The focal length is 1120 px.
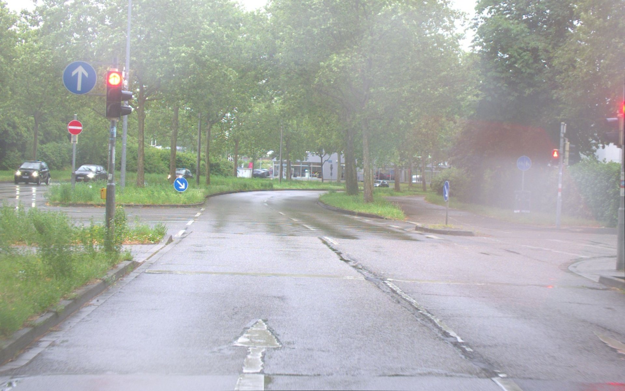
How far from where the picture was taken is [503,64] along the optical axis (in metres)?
55.4

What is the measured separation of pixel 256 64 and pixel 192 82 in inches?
231

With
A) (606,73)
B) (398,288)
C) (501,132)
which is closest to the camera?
(398,288)

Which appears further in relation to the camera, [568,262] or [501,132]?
[501,132]

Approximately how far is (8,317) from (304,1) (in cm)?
4442

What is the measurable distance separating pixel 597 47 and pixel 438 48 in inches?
510

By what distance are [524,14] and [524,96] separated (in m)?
6.41

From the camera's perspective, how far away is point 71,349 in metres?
8.94

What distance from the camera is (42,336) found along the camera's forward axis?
9.70 meters

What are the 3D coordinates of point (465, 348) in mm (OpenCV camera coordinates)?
(1406, 1414, 10121)

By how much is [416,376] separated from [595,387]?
1331mm

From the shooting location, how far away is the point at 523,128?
183 feet

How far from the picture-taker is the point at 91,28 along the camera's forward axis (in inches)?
2130

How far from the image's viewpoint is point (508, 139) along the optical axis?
56663 millimetres

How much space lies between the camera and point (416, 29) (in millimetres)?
49935

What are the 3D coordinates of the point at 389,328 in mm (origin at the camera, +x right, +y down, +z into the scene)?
(792, 1359, 11150)

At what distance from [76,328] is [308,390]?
3449 millimetres

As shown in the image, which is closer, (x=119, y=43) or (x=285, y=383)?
(x=285, y=383)

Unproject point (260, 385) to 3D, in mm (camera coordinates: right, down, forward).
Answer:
(-355, 1381, 8010)

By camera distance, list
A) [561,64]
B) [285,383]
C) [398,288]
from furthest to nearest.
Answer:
[561,64] → [398,288] → [285,383]

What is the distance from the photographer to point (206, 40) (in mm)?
54687

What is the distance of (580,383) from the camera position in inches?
332

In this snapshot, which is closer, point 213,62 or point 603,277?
point 603,277
